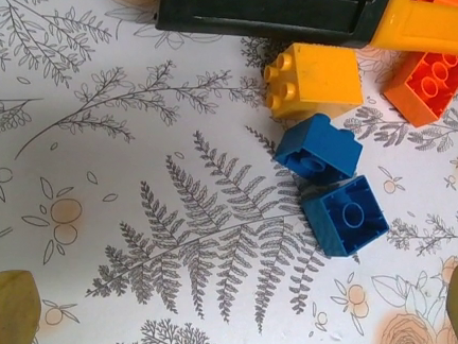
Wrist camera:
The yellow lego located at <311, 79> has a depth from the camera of 20.9 centimeters.
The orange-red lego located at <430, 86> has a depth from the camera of 25.5 centimeters.
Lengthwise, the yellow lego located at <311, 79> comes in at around 5.0 centimeters.
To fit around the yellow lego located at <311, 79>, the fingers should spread 3.5 centimeters.
